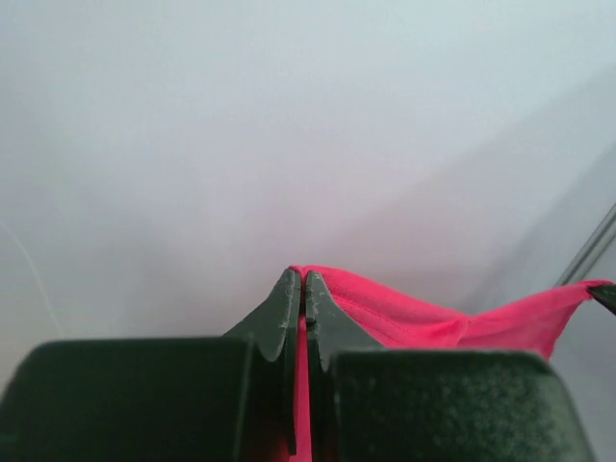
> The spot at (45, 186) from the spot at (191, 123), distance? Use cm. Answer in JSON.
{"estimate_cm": 13.8}
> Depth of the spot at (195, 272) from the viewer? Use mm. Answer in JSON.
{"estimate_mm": 442}
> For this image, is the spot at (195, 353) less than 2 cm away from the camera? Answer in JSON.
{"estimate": false}
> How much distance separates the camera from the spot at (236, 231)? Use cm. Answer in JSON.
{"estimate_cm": 43.2}
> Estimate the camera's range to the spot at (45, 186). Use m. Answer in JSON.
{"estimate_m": 0.327}
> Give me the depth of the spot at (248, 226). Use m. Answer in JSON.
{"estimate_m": 0.434}
